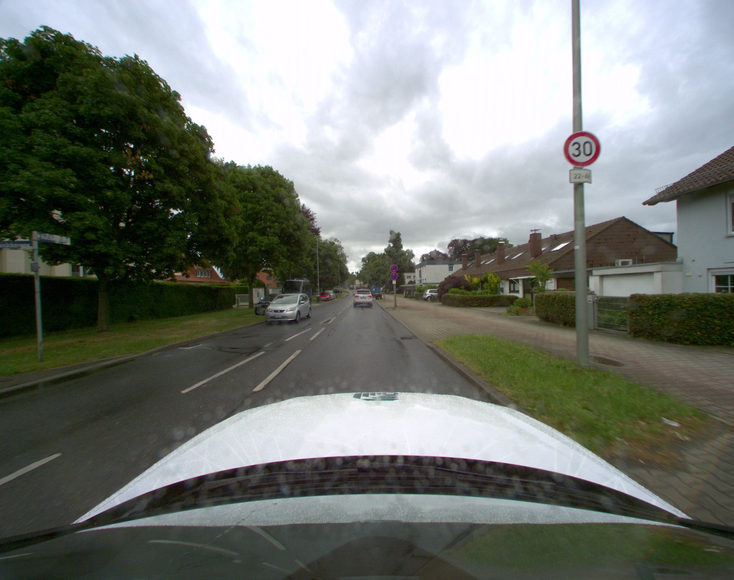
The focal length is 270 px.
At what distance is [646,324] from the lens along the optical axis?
22.8 feet

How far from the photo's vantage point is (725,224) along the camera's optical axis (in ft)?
32.5

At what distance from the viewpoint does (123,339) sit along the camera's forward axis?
30.9 feet

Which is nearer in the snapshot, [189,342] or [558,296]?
[189,342]

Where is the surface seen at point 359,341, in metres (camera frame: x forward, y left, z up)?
(8.15, 0.37, -1.55)

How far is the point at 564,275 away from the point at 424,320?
12197mm

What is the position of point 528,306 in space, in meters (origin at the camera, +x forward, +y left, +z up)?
(14.83, -8.46, -0.95)

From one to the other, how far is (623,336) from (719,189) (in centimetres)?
831

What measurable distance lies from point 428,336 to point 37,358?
1032 cm

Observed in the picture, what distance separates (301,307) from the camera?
14238 millimetres

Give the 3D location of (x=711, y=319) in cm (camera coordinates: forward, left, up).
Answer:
(612, -755, -68)

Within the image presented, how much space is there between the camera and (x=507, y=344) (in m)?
6.18

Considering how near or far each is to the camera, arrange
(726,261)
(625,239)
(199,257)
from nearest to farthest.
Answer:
1. (726,261)
2. (199,257)
3. (625,239)

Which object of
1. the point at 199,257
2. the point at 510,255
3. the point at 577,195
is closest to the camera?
the point at 577,195

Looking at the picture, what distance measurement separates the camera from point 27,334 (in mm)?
10787

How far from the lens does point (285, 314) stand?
45.7ft

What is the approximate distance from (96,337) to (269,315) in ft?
23.6

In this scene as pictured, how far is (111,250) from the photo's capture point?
316 inches

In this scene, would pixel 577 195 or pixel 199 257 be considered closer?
pixel 577 195

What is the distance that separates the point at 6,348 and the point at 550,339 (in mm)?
15603

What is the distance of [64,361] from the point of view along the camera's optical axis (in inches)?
258

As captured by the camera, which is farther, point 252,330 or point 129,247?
point 252,330

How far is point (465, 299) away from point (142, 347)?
63.7ft
